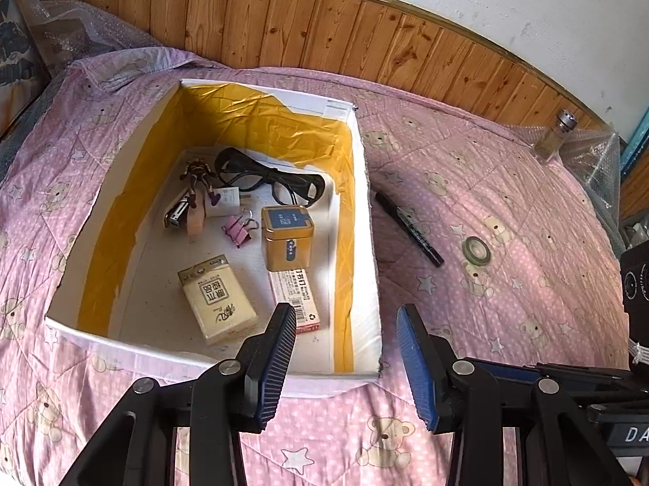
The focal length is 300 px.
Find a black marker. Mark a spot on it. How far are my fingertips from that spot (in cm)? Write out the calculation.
Where the fingertips would meet: at (344, 311), depth ≈ 13.1 cm
Black marker: at (384, 201), depth ≈ 41.6 cm
Ahead = object depth - fingertip depth = 41.6 - 13.1 = 28.5 cm
Right of the fingertips ≈ 5.6 cm
Down from the fingertips ≈ -8.0 cm
Total distance = sqrt(ahead^2 + right^2 + down^2) = sqrt(28.5^2 + 5.6^2 + (-8.0)^2) = 30.1 cm
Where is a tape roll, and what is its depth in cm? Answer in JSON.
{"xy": [475, 249], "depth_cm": 42.2}
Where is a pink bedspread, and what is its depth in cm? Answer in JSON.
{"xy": [325, 467], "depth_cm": 20.8}
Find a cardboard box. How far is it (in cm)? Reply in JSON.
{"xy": [118, 302], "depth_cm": 22.2}
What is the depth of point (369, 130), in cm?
53.3
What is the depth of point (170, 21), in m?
0.437
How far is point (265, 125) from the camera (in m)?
0.358
